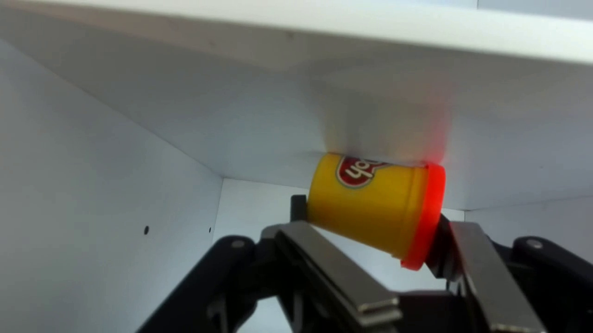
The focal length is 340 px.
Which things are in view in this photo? Yellow tub with a red lid, black gripper, white shelf
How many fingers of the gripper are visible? Two fingers
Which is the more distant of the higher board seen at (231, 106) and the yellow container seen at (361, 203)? the yellow container
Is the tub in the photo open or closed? The tub is closed.
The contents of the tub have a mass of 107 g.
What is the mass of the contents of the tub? 107 g
